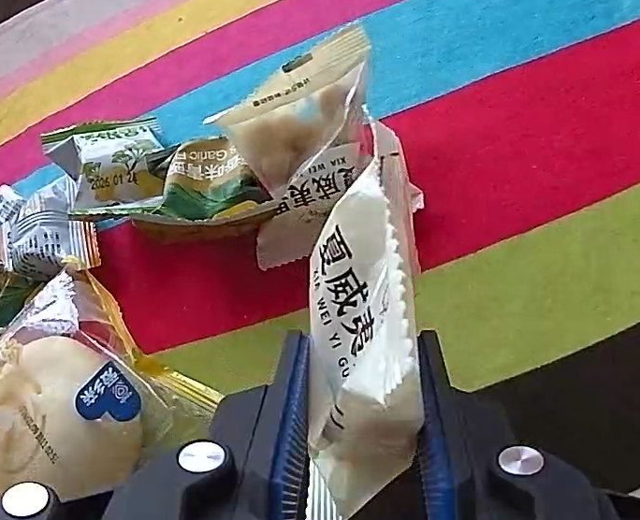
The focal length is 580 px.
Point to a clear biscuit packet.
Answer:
(297,129)

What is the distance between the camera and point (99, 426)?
17.5cm

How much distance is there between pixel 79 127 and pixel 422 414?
0.695 ft

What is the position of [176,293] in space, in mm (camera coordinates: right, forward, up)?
(-58, 227, -14)

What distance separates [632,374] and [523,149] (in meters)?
0.088

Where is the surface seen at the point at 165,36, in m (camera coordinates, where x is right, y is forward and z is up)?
(-0.094, 0.316, 0.131)

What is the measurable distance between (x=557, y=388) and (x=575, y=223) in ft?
0.178

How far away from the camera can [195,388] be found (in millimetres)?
187

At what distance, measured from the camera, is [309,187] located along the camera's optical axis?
0.623 feet

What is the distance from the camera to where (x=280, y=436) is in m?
0.090

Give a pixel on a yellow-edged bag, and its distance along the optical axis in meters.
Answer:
(58, 424), 0.176 meters

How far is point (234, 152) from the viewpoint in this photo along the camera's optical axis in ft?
0.704

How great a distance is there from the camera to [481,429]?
8.9 cm

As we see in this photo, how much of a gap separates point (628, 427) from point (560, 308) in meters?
0.043

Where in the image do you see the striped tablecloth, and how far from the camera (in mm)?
(638, 7), 194 mm

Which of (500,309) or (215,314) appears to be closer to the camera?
(500,309)

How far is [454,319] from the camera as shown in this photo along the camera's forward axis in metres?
0.177

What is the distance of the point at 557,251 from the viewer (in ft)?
0.562

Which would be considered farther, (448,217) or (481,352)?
(448,217)
